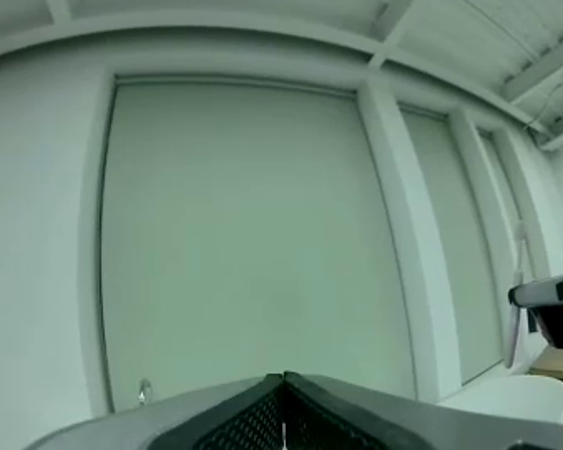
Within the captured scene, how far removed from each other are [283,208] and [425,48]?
174.6 centimetres

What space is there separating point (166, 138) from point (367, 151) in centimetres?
121.0

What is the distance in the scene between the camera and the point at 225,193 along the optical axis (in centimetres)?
120.7

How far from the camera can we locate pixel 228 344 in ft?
3.254

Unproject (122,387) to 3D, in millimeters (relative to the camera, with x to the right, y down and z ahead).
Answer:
(-669, 673, 806)

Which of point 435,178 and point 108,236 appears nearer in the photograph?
point 108,236

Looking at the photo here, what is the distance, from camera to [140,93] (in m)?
1.252

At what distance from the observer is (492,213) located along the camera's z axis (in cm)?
169.8

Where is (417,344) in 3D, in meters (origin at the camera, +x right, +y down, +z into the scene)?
(0.774, 0.656, 1.220)

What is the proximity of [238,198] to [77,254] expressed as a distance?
75.0 centimetres

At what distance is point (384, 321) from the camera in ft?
4.088

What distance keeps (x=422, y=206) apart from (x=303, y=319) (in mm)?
949

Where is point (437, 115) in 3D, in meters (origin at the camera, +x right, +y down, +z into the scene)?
(1.396, -1.005, 1.999)

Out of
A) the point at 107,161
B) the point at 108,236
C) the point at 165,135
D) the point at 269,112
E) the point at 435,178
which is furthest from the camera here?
the point at 435,178

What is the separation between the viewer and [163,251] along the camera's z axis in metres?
1.039

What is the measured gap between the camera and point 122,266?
96.7 centimetres

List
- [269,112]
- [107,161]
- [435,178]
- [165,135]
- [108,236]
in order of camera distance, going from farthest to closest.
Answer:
[435,178], [269,112], [165,135], [107,161], [108,236]

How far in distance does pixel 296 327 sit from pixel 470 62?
2593mm

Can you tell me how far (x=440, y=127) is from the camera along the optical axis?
198.7cm

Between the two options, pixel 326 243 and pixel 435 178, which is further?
pixel 435 178

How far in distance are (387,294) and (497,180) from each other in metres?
1.962

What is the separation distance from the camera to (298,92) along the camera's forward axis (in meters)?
1.579

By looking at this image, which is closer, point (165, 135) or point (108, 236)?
point (108, 236)
